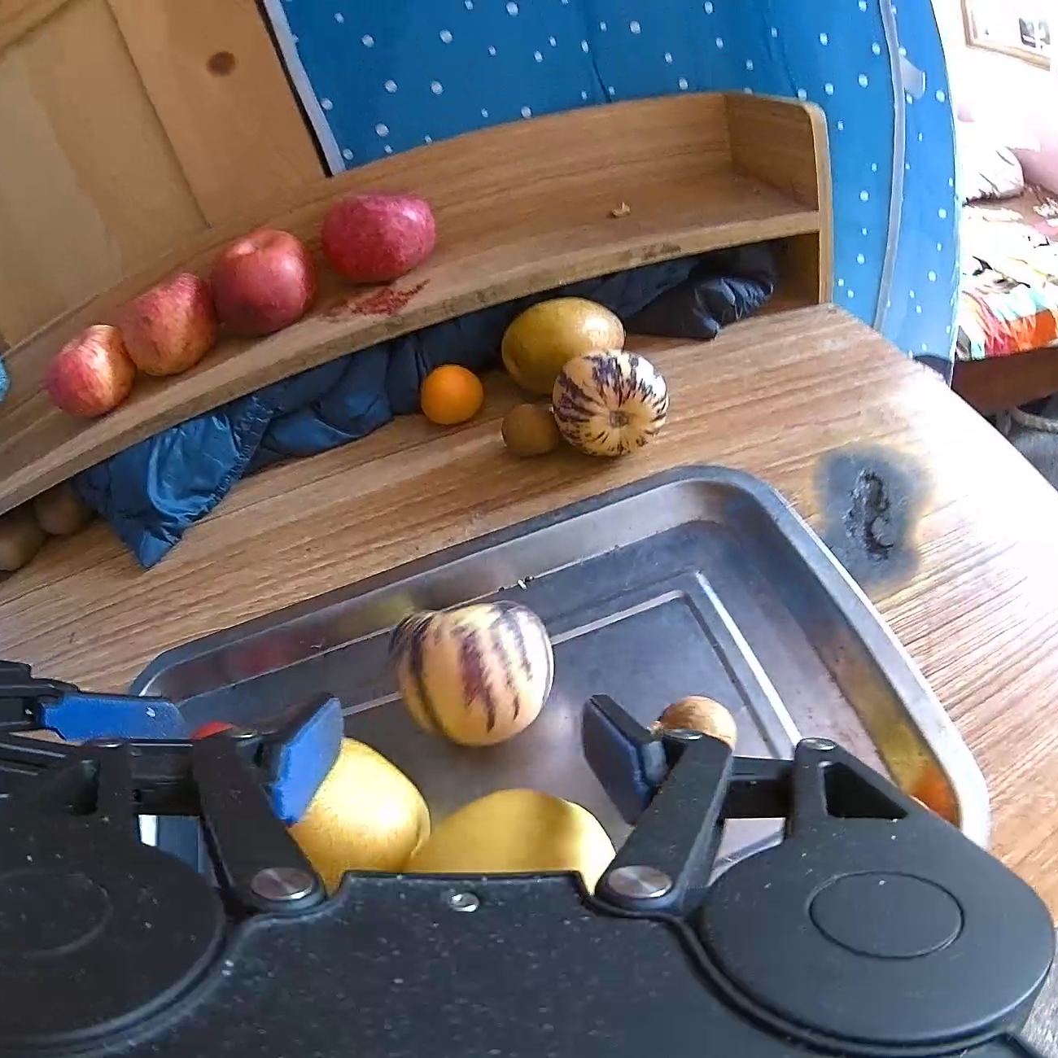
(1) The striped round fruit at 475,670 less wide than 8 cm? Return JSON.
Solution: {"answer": true}
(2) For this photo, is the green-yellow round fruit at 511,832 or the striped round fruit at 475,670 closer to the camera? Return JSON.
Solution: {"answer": "green-yellow round fruit"}
